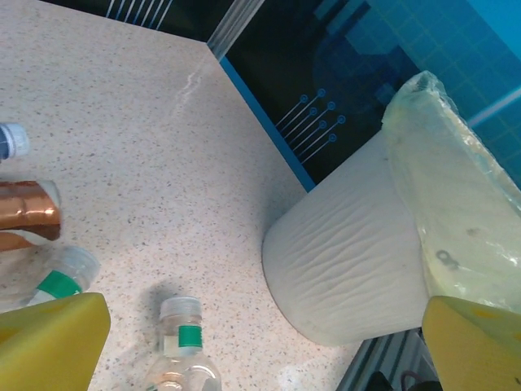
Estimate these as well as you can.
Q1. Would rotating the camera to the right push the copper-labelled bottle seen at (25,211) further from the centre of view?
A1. Yes.

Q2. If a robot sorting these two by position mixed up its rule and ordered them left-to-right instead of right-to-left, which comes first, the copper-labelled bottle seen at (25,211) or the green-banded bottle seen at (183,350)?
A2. The copper-labelled bottle.

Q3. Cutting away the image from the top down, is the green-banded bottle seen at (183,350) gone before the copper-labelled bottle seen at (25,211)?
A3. No.

